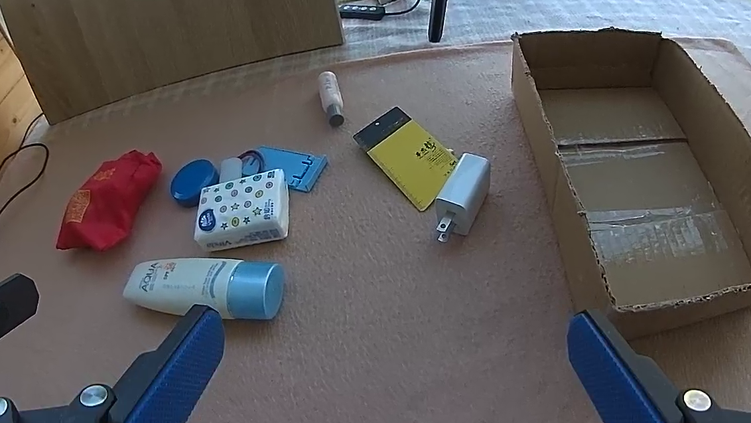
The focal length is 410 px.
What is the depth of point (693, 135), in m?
0.298
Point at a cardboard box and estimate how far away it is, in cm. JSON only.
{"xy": [674, 220], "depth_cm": 26.2}
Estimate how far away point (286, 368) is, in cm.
24.6
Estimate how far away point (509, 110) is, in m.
0.368
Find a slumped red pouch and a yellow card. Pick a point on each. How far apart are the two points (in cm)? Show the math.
Slumped red pouch: pixel (102, 208), depth ~ 31.5 cm
Yellow card: pixel (405, 151), depth ~ 33.8 cm
Difference in the image plane ~ 28.8 cm
Depth difference = 33.8 - 31.5 = 2.3 cm
Straight-line distance = sqrt(difference in the image plane**2 + depth difference**2) = sqrt(28.8**2 + 2.3**2) = 28.9 cm
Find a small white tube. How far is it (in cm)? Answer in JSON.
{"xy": [331, 97], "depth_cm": 38.9}
